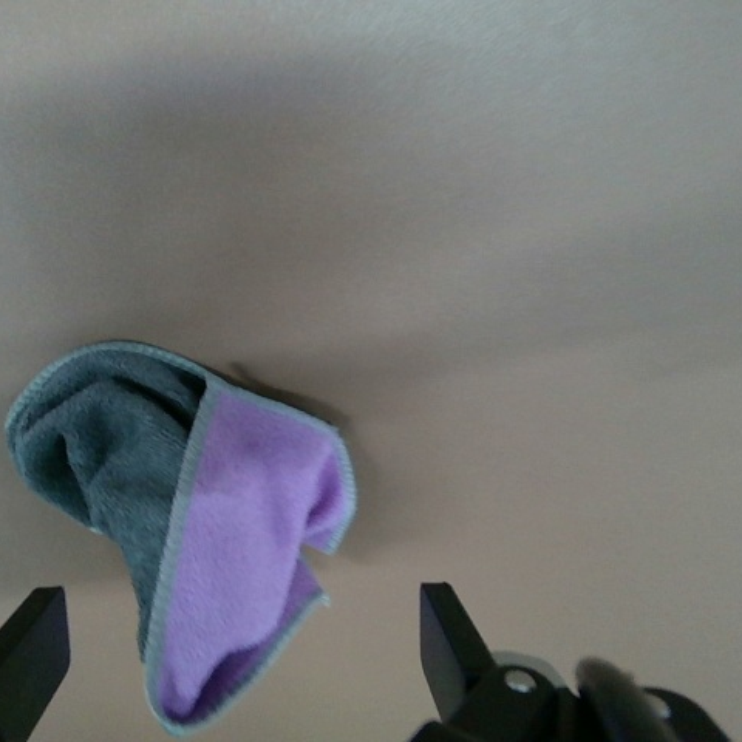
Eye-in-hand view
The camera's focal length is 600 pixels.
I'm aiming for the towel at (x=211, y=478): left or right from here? Going by the photo, left.
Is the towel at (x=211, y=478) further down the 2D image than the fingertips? No.
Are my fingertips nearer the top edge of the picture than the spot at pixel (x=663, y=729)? Yes.
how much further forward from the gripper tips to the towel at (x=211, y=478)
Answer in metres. Roughly 0.085 m.
